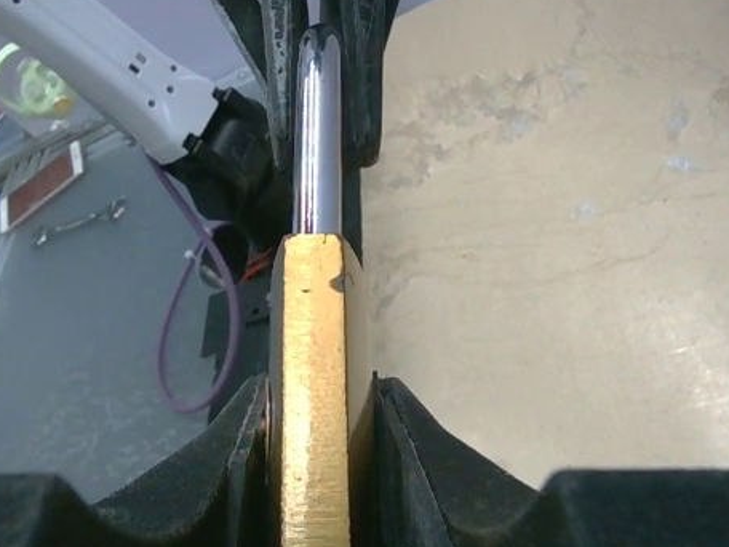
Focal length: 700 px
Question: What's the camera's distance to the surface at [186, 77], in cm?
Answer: 51.8 cm

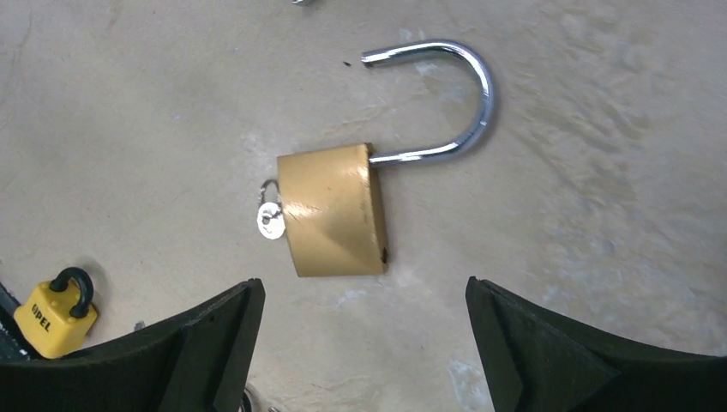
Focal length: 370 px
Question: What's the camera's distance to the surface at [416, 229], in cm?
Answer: 19.4 cm

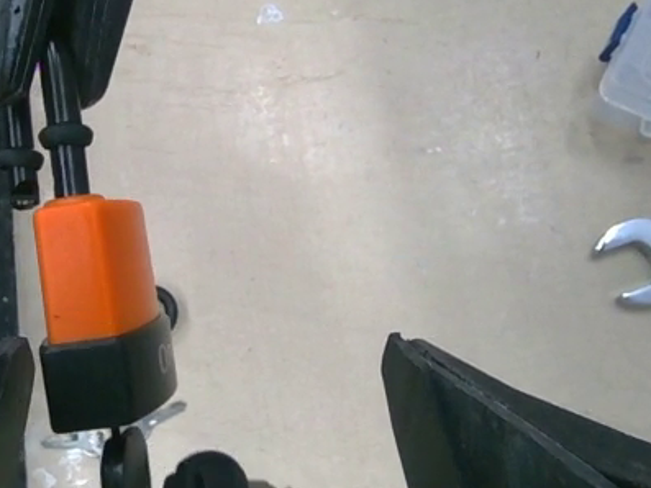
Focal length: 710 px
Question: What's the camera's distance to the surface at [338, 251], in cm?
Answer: 42.1 cm

